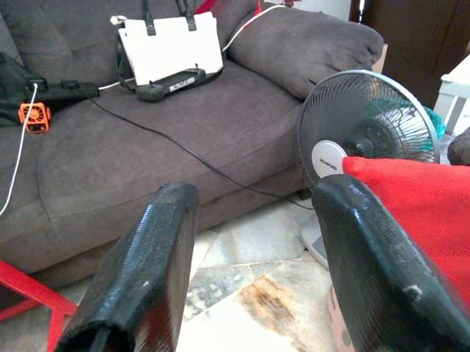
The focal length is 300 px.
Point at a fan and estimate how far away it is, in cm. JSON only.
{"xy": [358, 114], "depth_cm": 58.1}
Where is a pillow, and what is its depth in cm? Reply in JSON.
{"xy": [296, 47], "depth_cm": 79.3}
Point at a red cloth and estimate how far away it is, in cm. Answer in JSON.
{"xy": [427, 196], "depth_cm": 35.6}
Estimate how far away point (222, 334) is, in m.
0.761
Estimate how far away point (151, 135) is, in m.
0.725
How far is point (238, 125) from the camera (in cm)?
75.5
